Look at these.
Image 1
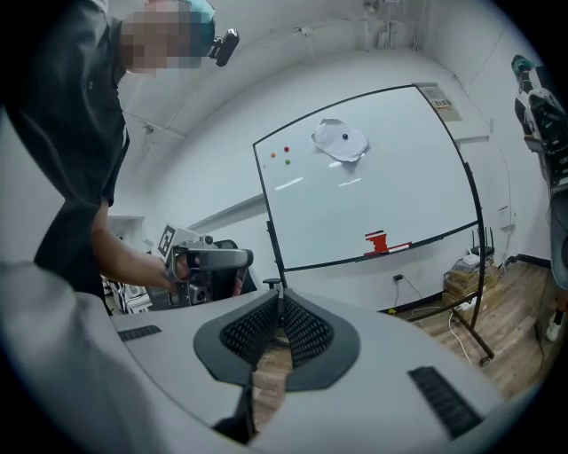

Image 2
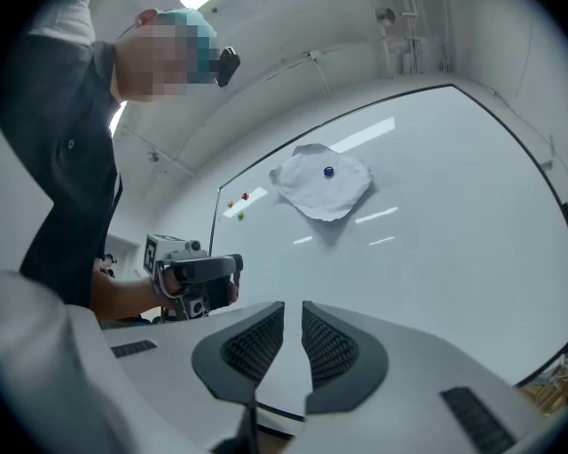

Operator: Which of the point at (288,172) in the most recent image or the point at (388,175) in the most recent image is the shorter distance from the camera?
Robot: the point at (388,175) in the most recent image
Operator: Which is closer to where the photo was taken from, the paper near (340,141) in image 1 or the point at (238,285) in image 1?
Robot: the point at (238,285) in image 1
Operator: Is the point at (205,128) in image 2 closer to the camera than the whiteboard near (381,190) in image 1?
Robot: nope
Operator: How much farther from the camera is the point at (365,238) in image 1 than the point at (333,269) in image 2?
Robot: 303 mm
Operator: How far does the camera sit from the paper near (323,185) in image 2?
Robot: 397 mm
